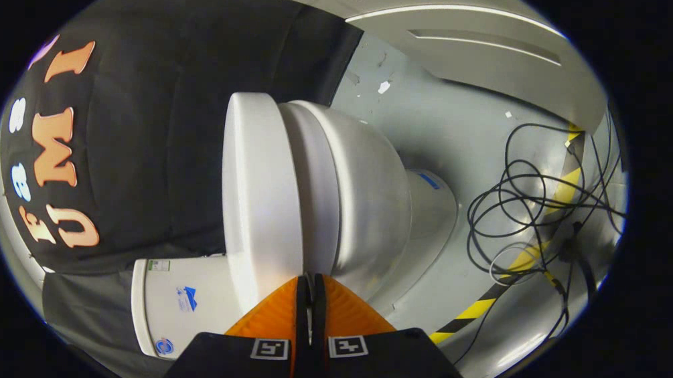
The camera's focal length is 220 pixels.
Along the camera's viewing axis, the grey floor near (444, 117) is 0.480 meters out.
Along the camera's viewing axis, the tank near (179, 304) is 0.343 meters out.
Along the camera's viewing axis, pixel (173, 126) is 0.684 meters out.
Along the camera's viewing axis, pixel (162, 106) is 0.603 meters out.
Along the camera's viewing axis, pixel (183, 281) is 0.406 meters out.
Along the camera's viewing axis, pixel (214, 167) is 0.919 meters out.
